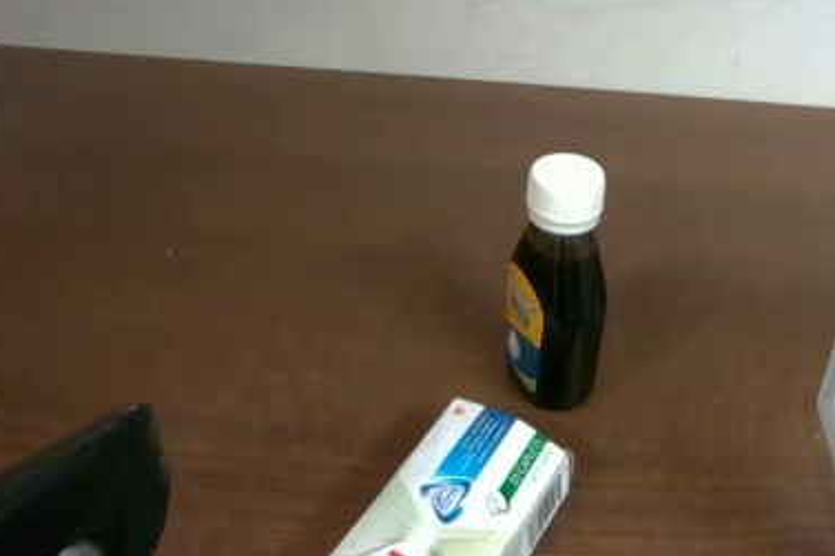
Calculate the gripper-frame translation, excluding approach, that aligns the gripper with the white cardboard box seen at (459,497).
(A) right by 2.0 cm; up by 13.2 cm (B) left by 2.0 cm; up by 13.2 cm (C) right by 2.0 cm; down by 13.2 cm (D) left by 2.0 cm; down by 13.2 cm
D
